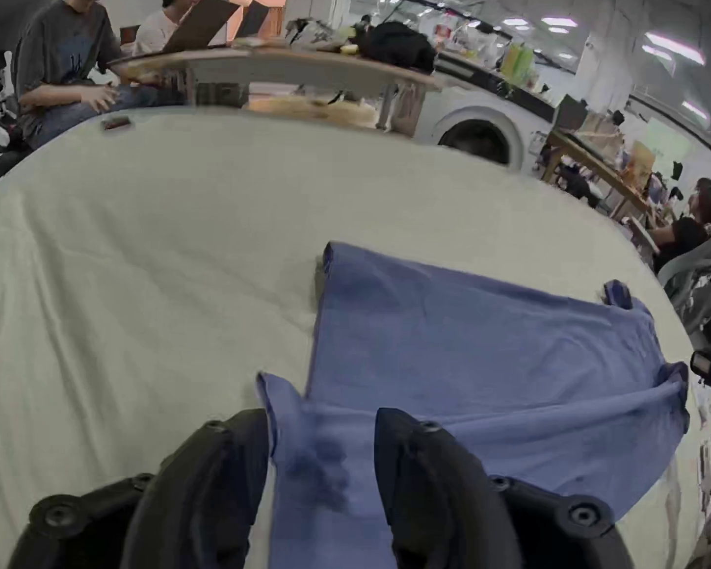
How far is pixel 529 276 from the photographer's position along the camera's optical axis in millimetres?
346

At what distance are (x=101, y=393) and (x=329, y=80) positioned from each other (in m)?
0.999

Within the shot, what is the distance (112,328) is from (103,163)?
0.373 m

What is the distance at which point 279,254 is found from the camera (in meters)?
0.258

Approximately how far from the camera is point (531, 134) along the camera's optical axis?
0.933 m

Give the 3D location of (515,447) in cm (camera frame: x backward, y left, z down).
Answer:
(-18.1, -13.5, 13.0)

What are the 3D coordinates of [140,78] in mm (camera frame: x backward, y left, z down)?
(-654, 791, -816)

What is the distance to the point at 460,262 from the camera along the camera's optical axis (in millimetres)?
323

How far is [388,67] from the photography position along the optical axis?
2.136ft

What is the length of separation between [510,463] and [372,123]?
1287 millimetres

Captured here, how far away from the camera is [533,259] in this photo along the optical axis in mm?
386

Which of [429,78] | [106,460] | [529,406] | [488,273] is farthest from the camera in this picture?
[429,78]

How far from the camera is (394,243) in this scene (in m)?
0.314

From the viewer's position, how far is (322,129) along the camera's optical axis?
577mm

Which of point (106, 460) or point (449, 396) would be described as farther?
point (449, 396)

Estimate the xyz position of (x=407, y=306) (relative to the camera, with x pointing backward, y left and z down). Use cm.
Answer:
(-25.1, -4.7, 2.0)

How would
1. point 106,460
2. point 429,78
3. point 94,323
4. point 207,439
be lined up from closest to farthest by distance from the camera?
point 207,439 → point 106,460 → point 94,323 → point 429,78

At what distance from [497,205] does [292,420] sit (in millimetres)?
521

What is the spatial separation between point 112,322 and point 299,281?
16.4 cm

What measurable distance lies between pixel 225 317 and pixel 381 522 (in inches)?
7.17

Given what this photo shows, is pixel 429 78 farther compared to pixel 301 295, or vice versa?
pixel 429 78

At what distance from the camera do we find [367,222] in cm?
33.0

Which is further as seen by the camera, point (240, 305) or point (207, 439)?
point (240, 305)
